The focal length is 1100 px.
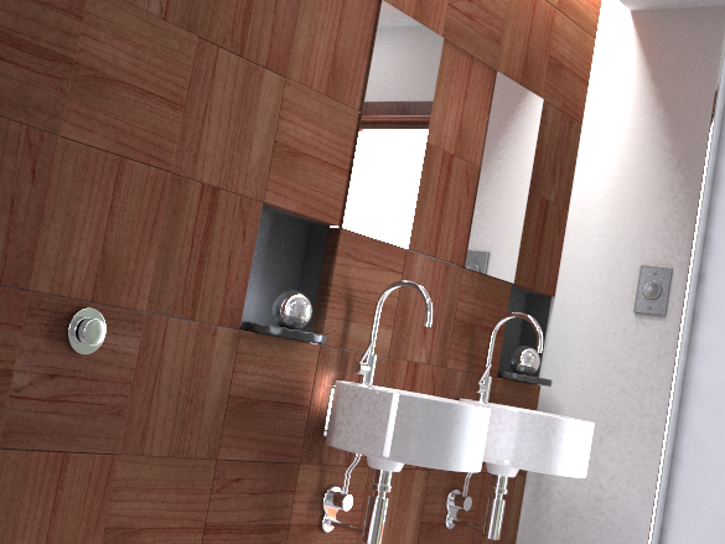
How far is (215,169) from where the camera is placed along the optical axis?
1.49 metres

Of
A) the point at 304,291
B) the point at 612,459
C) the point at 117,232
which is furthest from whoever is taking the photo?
the point at 117,232

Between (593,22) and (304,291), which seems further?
(304,291)

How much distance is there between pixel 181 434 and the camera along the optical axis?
1.44m

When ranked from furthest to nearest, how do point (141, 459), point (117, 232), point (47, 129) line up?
point (47, 129) → point (117, 232) → point (141, 459)

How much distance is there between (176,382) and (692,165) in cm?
73

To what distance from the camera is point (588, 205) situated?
1149 millimetres

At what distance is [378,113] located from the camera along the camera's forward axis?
1335 millimetres

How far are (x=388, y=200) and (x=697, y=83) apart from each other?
1.23 feet

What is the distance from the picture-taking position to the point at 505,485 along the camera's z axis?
3.78 ft

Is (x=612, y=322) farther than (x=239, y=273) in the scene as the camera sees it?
No

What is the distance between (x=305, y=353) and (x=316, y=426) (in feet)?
0.30

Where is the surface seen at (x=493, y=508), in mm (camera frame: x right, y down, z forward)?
(137, 247, 1155)

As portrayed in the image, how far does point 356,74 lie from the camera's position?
1366 mm

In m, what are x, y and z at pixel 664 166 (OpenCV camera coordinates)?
(0.30, -0.10, 1.11)

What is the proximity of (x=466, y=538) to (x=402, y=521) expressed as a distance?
0.08 meters

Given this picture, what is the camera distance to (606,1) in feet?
3.86

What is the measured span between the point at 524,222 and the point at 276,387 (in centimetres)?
38

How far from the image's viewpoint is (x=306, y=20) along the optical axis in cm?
143

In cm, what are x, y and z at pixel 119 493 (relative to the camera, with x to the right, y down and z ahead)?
(-33, 30, 149)

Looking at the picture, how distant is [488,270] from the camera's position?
3.96 feet

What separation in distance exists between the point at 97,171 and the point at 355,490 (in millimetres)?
672

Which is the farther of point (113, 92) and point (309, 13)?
point (113, 92)
